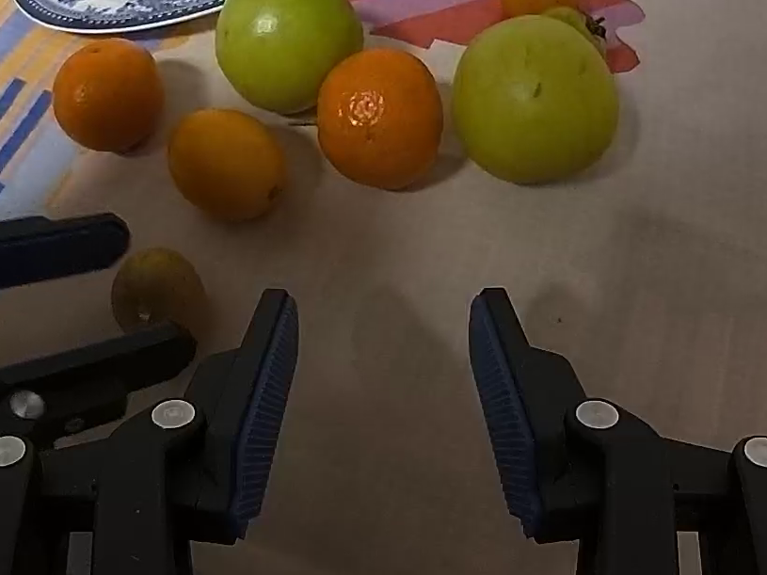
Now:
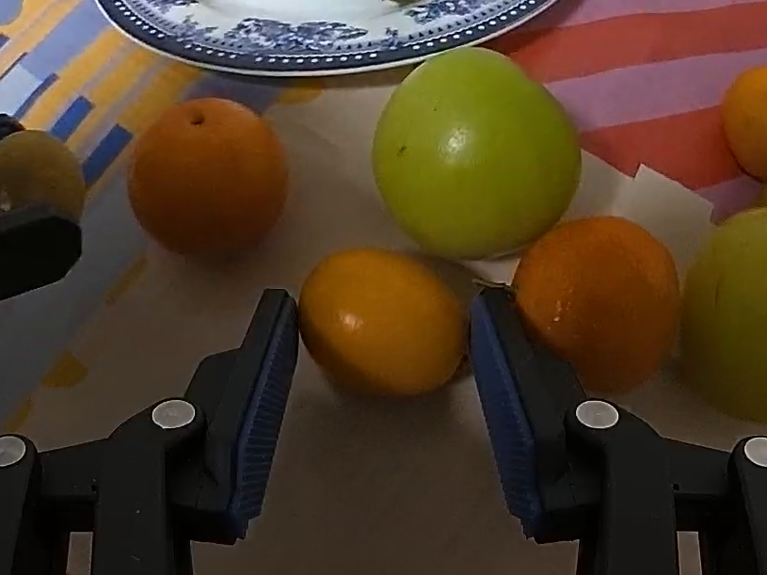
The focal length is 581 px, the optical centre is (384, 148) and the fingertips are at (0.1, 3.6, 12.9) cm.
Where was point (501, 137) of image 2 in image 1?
[290, 12]
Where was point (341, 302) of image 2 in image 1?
[192, 148]
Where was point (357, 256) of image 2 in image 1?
[201, 114]
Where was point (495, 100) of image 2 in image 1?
out of view
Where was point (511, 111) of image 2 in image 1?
out of view
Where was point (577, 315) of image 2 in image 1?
[354, 113]
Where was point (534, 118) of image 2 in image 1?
out of view
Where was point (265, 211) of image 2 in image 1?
[150, 109]
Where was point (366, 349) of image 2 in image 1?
[216, 177]
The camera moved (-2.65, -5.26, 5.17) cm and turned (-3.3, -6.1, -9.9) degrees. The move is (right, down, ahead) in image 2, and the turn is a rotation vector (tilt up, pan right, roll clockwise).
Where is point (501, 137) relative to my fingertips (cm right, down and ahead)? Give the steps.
Same point in image 1: (290, 12)
Lens distortion: small
Corrected for the turn = (290, 12) rotated by (3.3, 6.1, 9.9) degrees = (379, -31)
Disparity in y = -31 - 137 = -168 px
Pixels from centre = -31 - 148 = -179 px
Depth = (focal length · move down - pixels from centre · move ahead) / disparity = (581 · (-5.26) - (-179) · 5.17) / (-168) = (-3056.06 - (-925.43)) / (-168) = -2130.63 / (-168) = 12.7 cm
Right of the camera = (x - centre x) · depth / focal length = (501 - 384) · 12.7 / 581 = 2.6 cm
Down from the camera = (y - centre y) · depth / focal length = (137 - 148) · 12.7 / 581 = -0.2 cm
Offset = (right, down, depth) - fingertips = (2.6, -0.2, 12.7) - (0.1, 3.6, 12.9) = (2.5, -3.8, -0.2) cm
If I closed now, would that point be between the fingertips? no
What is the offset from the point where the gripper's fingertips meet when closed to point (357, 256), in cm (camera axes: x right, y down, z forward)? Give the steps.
Same point in image 1: (201, 114)
Lens distortion: small
Corrected for the turn = (201, 114) rotated by (3.3, 6.1, 9.9) degrees = (277, 57)
Disparity in y = 57 - 256 = -199 px
Pixels from centre = 57 - 148 = -91 px
Depth = (focal length · move down - pixels from centre · move ahead) / disparity = (581 · (-5.26) - (-91) · 5.17) / (-199) = (-3056.06 - (-470.47)) / (-199) = -2585.59 / (-199) = 13.0 cm
Right of the camera = (x - centre x) · depth / focal length = (357 - 384) · 13.0 / 581 = -0.6 cm
Down from the camera = (y - centre y) · depth / focal length = (256 - 148) · 13.0 / 581 = 2.4 cm
Offset = (right, down, depth) - fingertips = (-0.6, 2.4, 13.0) - (0.1, 3.6, 12.9) = (-0.7, -1.2, 0.1) cm
If I closed now, would that point be between the fingertips? maybe
